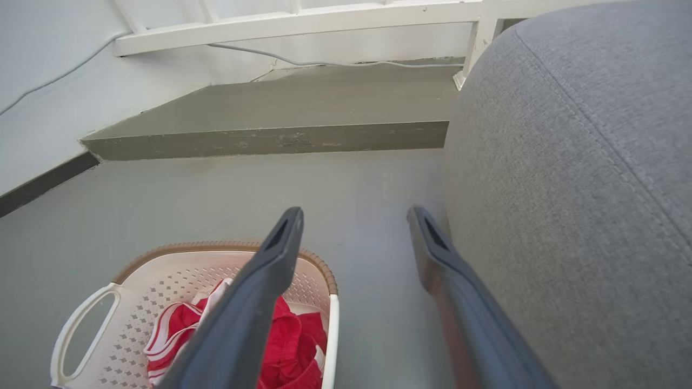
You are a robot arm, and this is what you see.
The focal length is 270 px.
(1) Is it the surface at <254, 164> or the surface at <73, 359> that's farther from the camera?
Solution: surface at <254, 164>
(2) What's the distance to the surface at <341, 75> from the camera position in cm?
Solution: 74.7
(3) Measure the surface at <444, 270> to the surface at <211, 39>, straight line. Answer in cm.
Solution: 71.0
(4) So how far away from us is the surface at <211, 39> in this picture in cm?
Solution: 58.5
